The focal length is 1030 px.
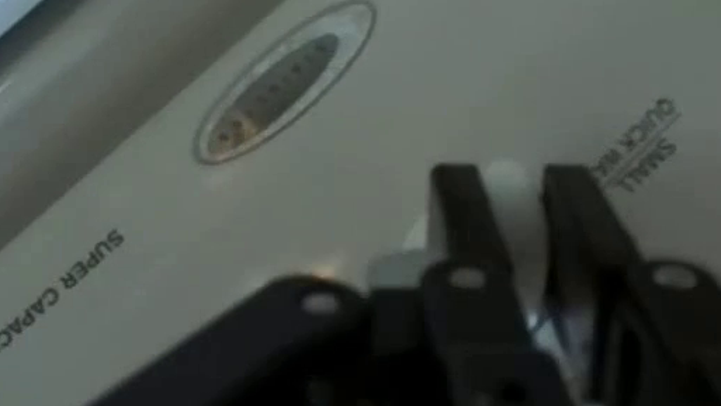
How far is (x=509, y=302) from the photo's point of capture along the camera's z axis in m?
0.12

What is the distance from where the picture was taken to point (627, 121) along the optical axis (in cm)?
19.5

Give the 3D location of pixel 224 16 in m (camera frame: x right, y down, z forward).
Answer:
(-0.031, -0.043, 0.231)

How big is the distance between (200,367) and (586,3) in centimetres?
12.8

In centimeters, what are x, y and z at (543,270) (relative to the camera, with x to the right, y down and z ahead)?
(2.8, 1.0, 16.4)

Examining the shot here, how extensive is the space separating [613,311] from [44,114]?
0.14 m

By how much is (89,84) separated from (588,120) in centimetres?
11.1

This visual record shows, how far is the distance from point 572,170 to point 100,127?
0.374 feet

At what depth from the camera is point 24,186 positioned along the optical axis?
0.23 metres

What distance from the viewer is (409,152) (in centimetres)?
20.1

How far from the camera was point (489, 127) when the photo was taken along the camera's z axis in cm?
20.0

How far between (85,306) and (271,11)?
0.244 ft

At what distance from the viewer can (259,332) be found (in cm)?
11.5

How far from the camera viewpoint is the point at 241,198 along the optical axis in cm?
20.5

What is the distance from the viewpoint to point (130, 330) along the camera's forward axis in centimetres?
20.0

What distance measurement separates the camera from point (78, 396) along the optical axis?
19.8 cm

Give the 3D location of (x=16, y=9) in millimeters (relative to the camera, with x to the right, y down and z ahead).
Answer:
(-76, -43, 222)
